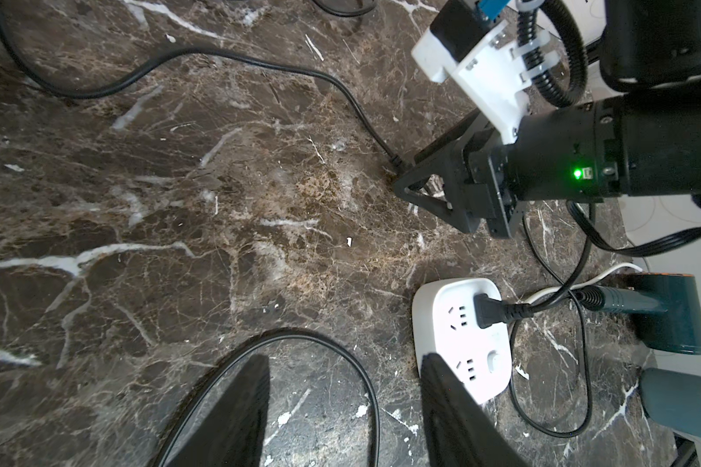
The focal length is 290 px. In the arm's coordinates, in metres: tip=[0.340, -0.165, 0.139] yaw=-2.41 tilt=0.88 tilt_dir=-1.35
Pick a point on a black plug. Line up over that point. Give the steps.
Black plug: at (493, 311)
Spot straight below the gripper: (249, 328)
Offset right in the picture: about 0.204 m
Offset up in the picture: about 0.006 m
Picture right, in the arm's axes = (cos(yaw), sin(yaw)) = (cos(-2.41), sin(-2.41)) = (-0.744, -0.668)
Picture up, in the arm's axes = (-sin(yaw), cos(yaw)) = (0.668, -0.744)
Move = offset right * picture right + offset up * picture up = 0.204 * (-0.744, -0.668) + 0.006 * (0.668, -0.744) = (-0.148, -0.141) m
New position = tip + move = (0.340, -0.165) + (-0.148, -0.141) = (0.192, -0.306) m
Distance to move = sqrt((-0.148)^2 + (-0.141)^2) = 0.204 m
Lined up already (within 0.02 m)? 0.204 >= 0.02, so no
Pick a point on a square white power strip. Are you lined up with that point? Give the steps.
Square white power strip: at (473, 349)
Spot straight below the gripper: (249, 328)
Offset right in the picture: about 0.189 m
Offset up in the picture: about -0.025 m
Picture right, in the arm's axes = (cos(yaw), sin(yaw)) = (cos(-2.41), sin(-2.41)) = (-0.744, -0.668)
Picture up, in the arm's axes = (-sin(yaw), cos(yaw)) = (0.668, -0.744)
Move = offset right * picture right + offset up * picture up = 0.189 * (-0.744, -0.668) + (-0.025) * (0.668, -0.744) = (-0.157, -0.108) m
New position = tip + move = (0.340, -0.165) + (-0.157, -0.108) = (0.183, -0.273) m
Distance to move = sqrt((-0.157)^2 + (-0.108)^2) = 0.191 m
Lined up (within 0.02 m)? 0.191 >= 0.02, so no
